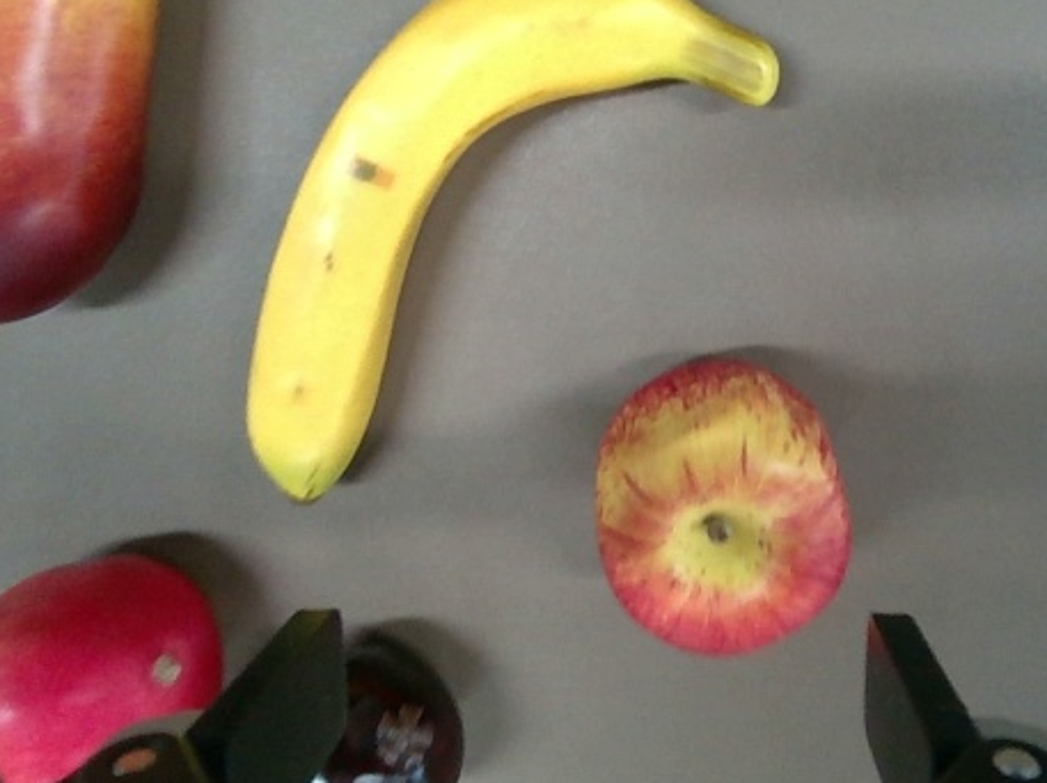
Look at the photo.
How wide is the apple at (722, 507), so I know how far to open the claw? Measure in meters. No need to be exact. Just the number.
0.06
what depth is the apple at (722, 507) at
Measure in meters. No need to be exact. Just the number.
0.22
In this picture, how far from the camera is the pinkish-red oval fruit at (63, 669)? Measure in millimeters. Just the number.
239
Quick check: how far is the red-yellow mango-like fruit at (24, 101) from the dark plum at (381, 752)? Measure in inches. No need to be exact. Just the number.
8
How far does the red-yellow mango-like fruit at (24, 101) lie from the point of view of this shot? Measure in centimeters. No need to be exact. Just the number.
22
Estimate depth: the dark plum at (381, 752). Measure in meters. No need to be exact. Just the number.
0.25
